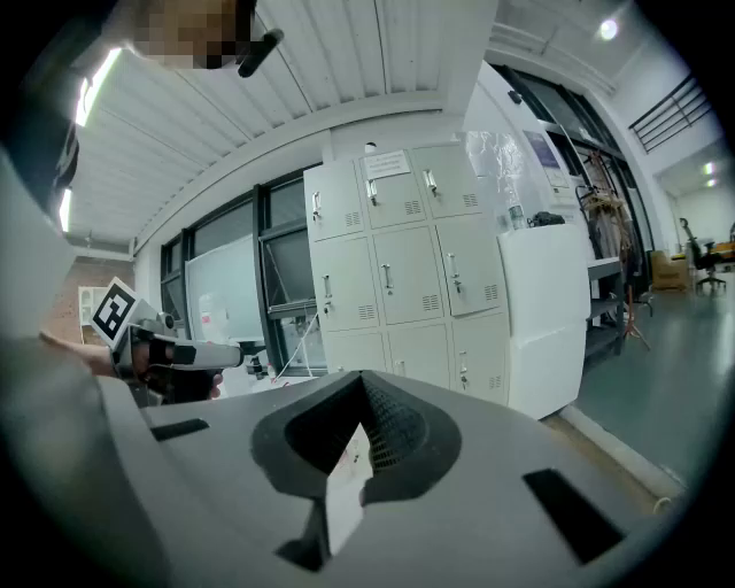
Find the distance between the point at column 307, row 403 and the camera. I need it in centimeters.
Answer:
6.5 cm
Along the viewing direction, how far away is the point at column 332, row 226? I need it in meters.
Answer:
0.795 m
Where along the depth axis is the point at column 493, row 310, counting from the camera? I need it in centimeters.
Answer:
66.8 cm
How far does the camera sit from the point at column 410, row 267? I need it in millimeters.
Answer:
737 mm
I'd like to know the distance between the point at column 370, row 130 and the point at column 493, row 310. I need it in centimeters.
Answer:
171.4 cm
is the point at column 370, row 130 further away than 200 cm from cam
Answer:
No
